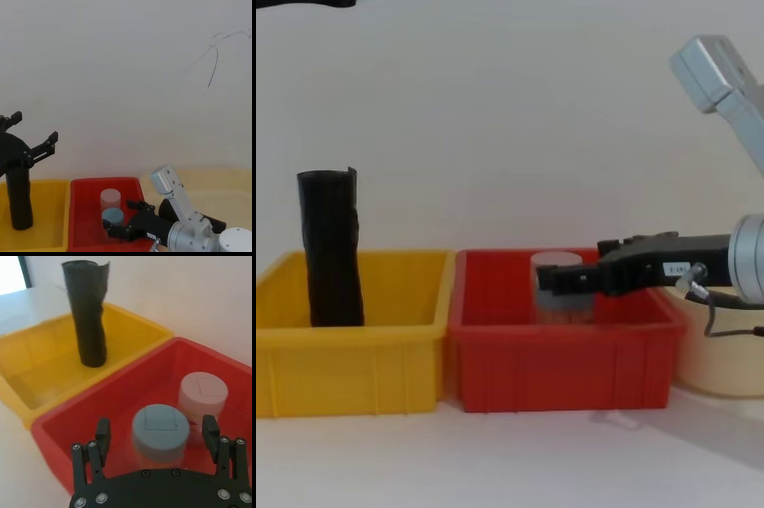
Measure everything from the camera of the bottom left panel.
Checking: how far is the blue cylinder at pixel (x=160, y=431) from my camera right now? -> It's roughly 187 mm from the lens.
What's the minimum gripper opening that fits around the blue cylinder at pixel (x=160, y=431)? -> My estimate is 47 mm.
